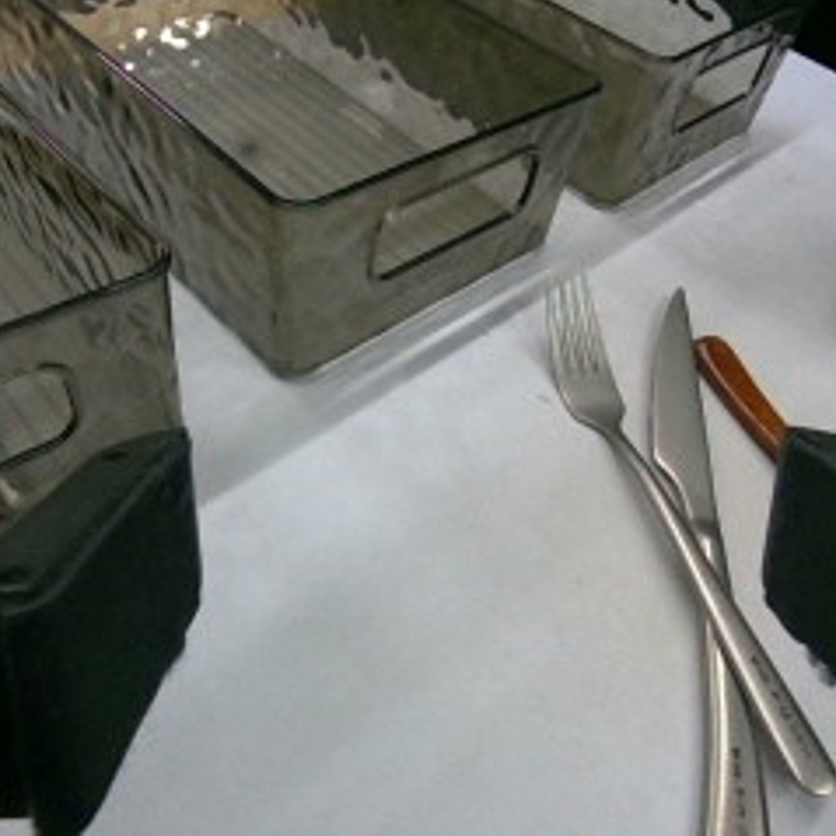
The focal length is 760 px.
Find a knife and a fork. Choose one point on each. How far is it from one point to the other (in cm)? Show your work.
Knife: at (729, 739), depth ~ 21.2 cm
Fork: at (578, 358), depth ~ 30.0 cm
Difference across the image ~ 11.6 cm
Depth difference = 30.0 - 21.2 = 8.8 cm
Straight-line distance = sqrt(difference across the image**2 + depth difference**2) = sqrt(11.6**2 + 8.8**2) = 14.6 cm
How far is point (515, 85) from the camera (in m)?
0.319
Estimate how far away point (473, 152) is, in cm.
25.6
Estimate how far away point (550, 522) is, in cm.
25.3
